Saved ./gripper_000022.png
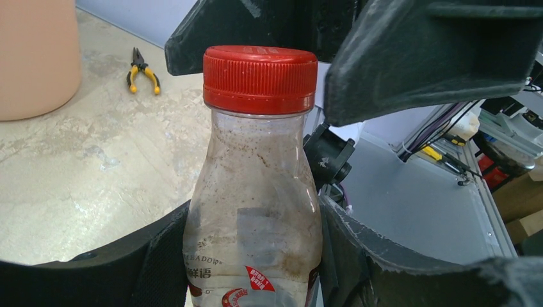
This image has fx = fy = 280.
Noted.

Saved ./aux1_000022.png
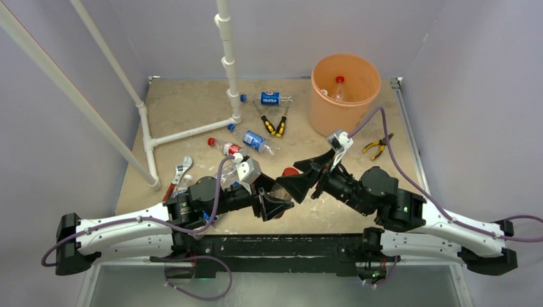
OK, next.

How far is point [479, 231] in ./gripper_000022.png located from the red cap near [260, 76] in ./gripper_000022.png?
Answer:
about 781 mm
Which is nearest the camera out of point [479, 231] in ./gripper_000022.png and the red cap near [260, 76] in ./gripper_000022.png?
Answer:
the red cap near [260, 76] in ./gripper_000022.png
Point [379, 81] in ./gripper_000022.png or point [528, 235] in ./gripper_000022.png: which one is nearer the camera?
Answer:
point [379, 81] in ./gripper_000022.png
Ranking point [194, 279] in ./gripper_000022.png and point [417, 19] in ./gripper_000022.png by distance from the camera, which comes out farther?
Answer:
point [194, 279] in ./gripper_000022.png
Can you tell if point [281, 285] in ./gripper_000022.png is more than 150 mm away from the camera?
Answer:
no
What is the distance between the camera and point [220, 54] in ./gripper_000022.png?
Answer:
about 84 mm
